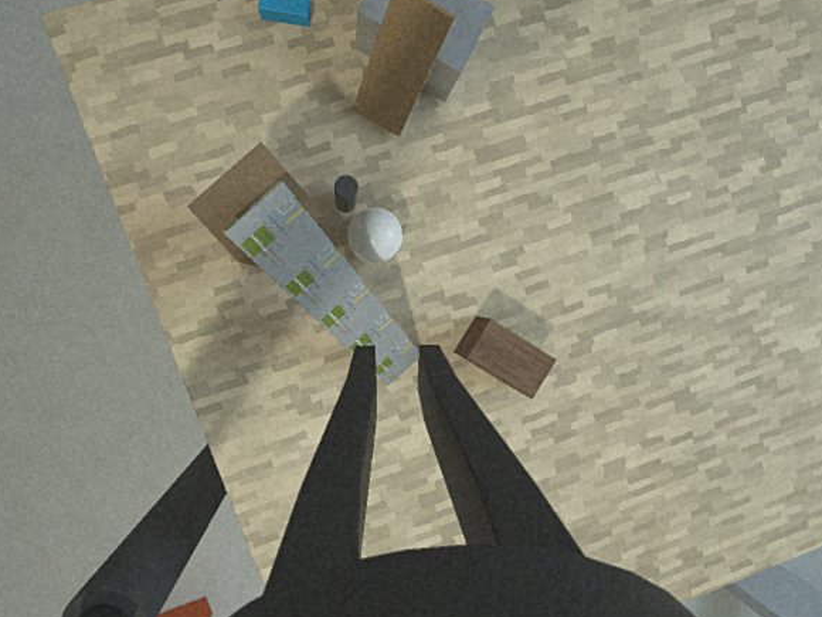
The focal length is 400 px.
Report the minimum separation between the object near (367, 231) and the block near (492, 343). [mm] 119 millimeters.
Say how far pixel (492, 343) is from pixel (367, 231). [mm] 172 millimeters.
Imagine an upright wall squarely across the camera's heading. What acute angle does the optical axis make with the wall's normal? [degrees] 80 deg.
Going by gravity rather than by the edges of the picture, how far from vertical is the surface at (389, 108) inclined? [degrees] 41 deg.
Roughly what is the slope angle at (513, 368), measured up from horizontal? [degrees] 0 deg.
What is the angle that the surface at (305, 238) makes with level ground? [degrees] 40 deg.
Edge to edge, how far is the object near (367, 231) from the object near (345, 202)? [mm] 10 millimeters.
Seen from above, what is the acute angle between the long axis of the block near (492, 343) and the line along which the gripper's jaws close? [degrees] 32 deg.
